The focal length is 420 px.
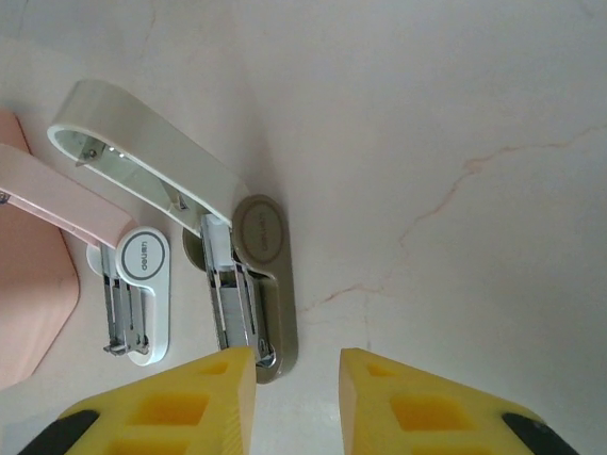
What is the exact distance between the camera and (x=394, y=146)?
124 mm

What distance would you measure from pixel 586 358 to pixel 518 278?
22 millimetres

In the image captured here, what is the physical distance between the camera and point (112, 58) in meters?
0.21

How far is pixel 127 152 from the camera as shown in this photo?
106 mm

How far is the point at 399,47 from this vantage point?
0.400 ft

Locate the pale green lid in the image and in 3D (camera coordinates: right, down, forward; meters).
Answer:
(150, 141), at (-0.041, -0.023, 0.112)

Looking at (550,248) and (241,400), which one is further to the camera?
(550,248)

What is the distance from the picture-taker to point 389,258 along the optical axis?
0.415 feet

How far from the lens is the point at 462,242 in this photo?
0.11 metres

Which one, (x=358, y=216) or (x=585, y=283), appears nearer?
(x=585, y=283)

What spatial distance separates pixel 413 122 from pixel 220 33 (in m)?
0.09

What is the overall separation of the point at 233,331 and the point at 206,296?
3.6cm

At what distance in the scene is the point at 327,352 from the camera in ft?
0.46

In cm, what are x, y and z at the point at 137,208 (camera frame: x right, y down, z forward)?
(-8.2, -0.9, 20.4)

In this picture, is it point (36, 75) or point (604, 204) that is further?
point (36, 75)

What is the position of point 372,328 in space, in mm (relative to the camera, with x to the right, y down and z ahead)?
(21, 31, 130)

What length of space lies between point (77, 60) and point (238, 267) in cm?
18.7

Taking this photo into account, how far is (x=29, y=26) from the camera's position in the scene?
0.28 metres

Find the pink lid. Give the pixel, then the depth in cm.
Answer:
(60, 197), 15.1 cm
